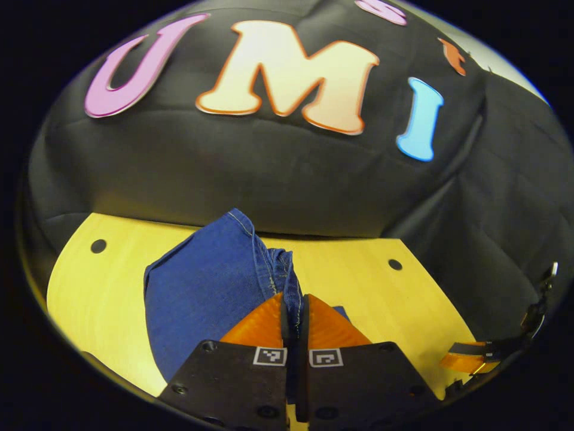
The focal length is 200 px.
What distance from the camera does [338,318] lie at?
0.333 feet

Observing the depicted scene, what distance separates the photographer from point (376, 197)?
473 mm

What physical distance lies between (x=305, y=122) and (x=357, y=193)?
23.6 centimetres

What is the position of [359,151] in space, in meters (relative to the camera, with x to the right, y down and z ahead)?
(0.160, -0.164, 0.387)

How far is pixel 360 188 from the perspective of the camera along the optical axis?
447mm

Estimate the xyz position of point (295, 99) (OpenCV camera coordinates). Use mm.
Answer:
(11, -250, 299)

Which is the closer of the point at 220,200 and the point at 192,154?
the point at 192,154

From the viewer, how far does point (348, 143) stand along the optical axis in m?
0.37

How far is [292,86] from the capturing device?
0.28 m

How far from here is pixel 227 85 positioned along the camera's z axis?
25.3cm

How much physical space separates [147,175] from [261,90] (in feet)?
1.01

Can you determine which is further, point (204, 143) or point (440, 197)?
point (440, 197)

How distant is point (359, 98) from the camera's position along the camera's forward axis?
0.31 metres

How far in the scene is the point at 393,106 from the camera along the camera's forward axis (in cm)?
32.5

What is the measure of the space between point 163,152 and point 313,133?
1.003 ft

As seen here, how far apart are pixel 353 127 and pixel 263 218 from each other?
0.31 meters

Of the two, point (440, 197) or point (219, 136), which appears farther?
point (440, 197)
